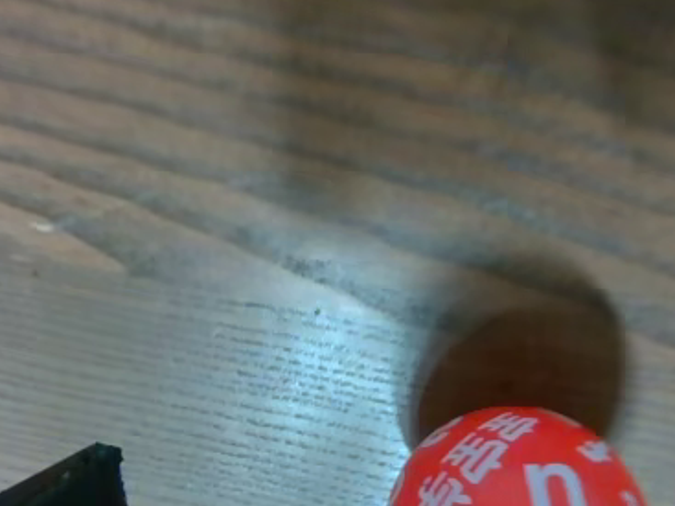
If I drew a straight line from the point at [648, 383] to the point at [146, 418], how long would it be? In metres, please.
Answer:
0.148m
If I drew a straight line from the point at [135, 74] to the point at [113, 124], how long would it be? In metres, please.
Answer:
0.015m
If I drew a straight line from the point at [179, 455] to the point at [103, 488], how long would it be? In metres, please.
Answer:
0.100m
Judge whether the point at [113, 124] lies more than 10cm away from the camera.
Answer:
Yes
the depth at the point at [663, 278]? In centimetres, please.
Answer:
15.1cm
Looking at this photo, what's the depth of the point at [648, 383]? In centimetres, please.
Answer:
15.8cm
